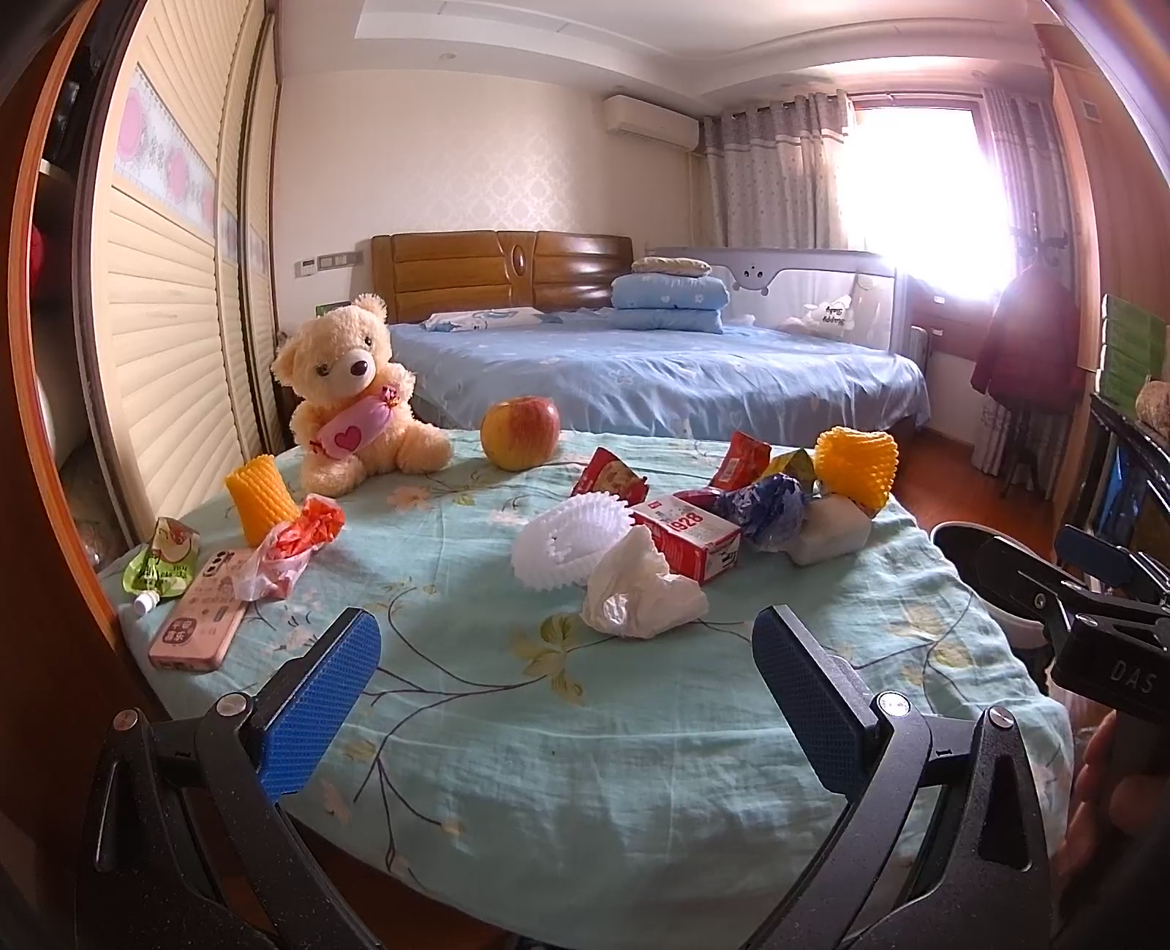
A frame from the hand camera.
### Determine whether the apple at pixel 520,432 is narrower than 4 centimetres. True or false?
false

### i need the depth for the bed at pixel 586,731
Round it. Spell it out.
twenty centimetres

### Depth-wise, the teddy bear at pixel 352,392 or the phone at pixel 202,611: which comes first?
the phone

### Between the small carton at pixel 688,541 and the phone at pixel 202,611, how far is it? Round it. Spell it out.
thirty-seven centimetres

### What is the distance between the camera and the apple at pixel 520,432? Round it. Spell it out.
forty-eight centimetres

